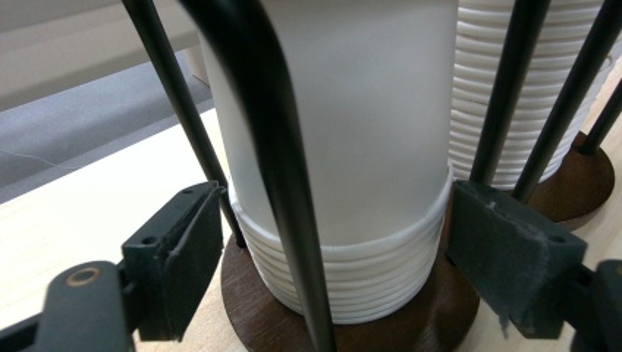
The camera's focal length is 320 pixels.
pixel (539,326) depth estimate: 6 centimeters.
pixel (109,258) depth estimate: 16 centimeters.
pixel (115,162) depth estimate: 22 centimeters.
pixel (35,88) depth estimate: 108 centimeters.
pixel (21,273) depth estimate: 16 centimeters.
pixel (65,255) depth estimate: 16 centimeters.
